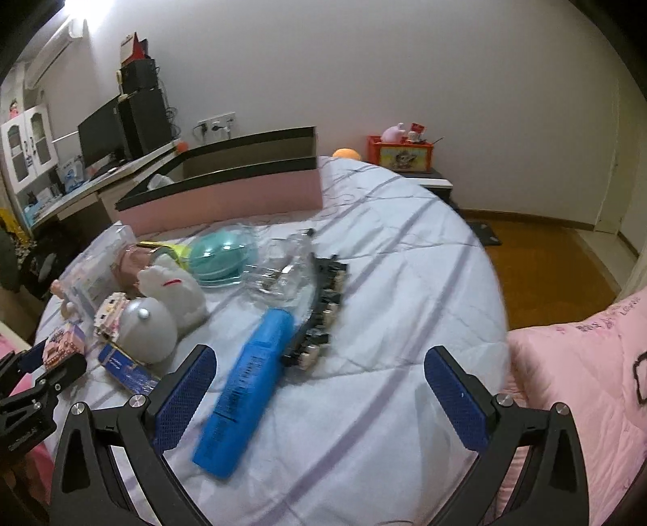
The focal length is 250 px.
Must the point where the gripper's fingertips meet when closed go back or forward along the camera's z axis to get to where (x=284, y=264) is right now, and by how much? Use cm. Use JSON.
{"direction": "forward", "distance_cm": 5.1}

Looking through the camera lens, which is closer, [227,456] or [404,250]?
[227,456]

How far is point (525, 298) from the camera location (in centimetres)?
97.9

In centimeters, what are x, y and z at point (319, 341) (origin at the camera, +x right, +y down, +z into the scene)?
(0.0, 3.4, 13.1)

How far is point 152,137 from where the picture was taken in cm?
96.1

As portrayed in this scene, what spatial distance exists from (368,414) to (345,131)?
1437 millimetres

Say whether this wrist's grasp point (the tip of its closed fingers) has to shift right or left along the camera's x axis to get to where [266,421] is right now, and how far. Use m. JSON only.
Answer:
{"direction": "left", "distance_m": 0.027}

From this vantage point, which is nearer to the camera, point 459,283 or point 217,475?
point 217,475

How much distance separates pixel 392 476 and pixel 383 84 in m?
1.510

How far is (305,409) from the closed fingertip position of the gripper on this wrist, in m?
0.035

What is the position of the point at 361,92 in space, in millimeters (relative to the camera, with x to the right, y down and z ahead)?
(231, -1000, 1066)

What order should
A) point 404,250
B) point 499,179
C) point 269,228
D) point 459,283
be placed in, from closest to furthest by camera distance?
point 459,283
point 404,250
point 269,228
point 499,179

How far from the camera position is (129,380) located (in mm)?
113

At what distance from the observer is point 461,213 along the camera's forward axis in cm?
153.4

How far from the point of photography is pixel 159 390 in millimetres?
67

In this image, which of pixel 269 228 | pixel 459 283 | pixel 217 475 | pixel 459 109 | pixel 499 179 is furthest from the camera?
pixel 499 179

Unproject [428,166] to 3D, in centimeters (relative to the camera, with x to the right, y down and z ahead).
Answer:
(58.3, -59.0, 113.9)

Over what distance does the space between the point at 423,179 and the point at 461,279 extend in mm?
1127

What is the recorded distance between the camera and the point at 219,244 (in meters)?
0.188

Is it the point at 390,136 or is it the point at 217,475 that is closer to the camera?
the point at 217,475

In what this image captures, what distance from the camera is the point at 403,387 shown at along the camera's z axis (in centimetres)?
11.3

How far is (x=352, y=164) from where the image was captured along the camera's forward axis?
1.202 ft

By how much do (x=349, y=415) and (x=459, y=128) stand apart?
1659mm

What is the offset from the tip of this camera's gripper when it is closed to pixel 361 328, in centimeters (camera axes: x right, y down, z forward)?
(2.4, -0.6, 1.6)

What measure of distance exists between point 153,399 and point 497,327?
18.7 cm

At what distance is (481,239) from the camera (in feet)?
4.365

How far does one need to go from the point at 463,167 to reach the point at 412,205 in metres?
1.503
